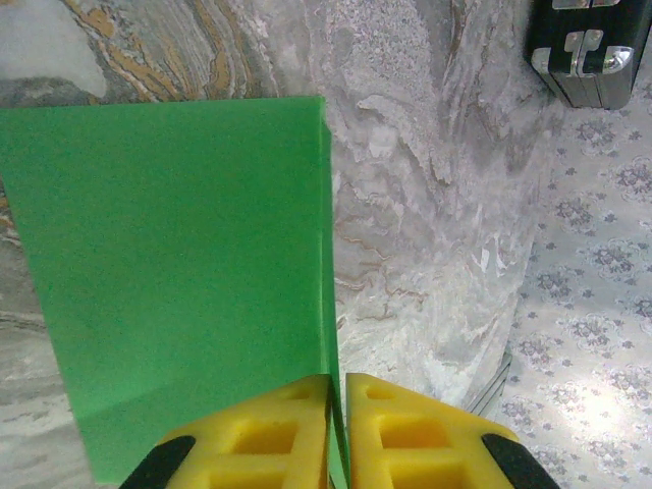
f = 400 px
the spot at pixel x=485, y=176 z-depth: 0.316 metres
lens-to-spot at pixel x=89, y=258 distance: 0.090 metres
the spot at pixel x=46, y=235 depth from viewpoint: 0.084 metres
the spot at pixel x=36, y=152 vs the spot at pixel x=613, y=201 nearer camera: the spot at pixel x=36, y=152
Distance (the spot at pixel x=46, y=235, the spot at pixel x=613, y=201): 0.661 metres
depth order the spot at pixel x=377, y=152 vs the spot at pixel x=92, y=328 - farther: the spot at pixel x=377, y=152
